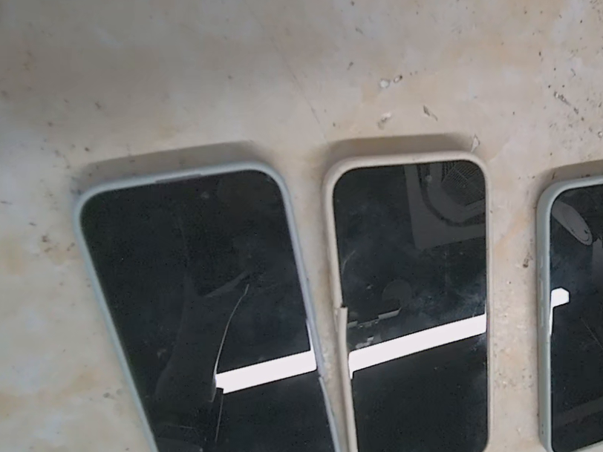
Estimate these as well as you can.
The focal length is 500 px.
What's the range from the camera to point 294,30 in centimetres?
20.2
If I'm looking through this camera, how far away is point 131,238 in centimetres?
20.4
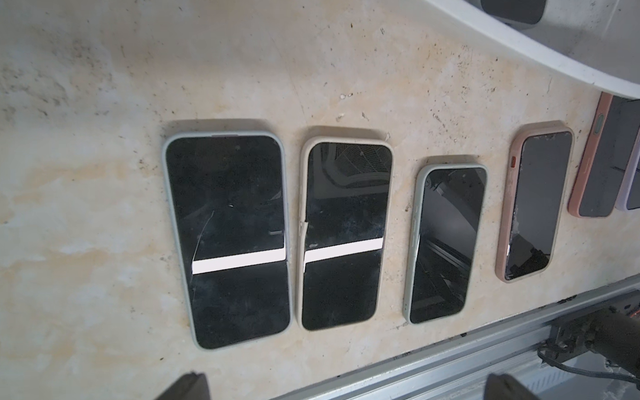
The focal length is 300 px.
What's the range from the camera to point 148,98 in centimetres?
18.3
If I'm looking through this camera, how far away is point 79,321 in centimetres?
20.1
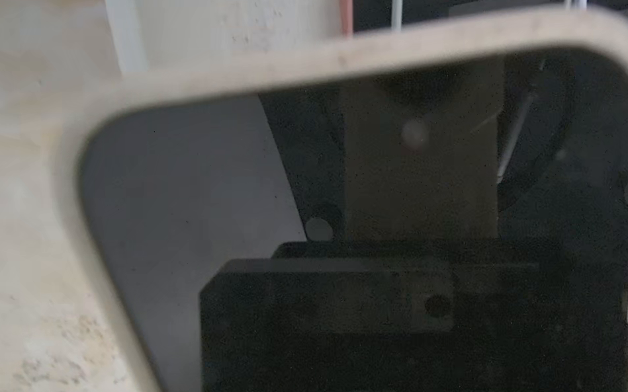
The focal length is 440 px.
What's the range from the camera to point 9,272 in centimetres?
23.8
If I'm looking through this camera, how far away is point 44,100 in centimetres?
23.0
